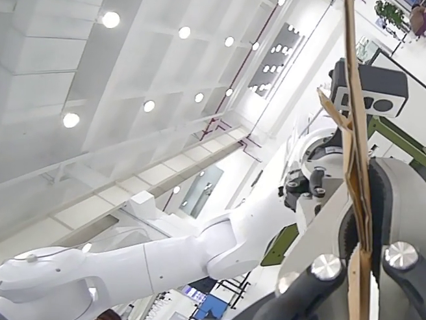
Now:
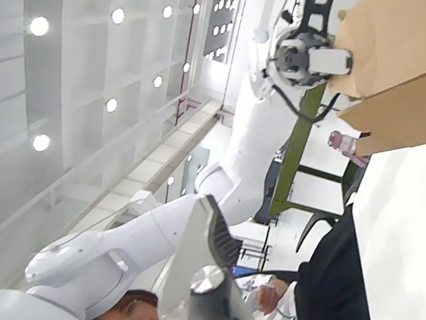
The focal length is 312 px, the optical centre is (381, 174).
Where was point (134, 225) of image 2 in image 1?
[123, 253]
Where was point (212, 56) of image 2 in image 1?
[255, 89]
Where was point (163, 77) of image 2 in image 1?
[205, 95]
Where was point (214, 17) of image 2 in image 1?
[268, 57]
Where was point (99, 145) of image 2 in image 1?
[122, 139]
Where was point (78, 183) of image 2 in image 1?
[88, 168]
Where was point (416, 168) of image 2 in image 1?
out of view
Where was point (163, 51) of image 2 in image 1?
[213, 73]
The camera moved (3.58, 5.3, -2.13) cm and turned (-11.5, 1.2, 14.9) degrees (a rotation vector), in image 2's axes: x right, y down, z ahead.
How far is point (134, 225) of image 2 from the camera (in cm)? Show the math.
Match in image 1: (123, 253)
Lens distortion: too large to triangulate
Estimated depth ≈ 51.7 cm
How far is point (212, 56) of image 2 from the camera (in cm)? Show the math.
Match in image 1: (255, 89)
Lens distortion: small
Without the rotation = (255, 89) rotated by (11.5, -1.2, -14.9) degrees = (211, 57)
Parallax in x = 211 - 212 = -1 px, too small to triangulate
Estimated depth ≈ 590.0 cm
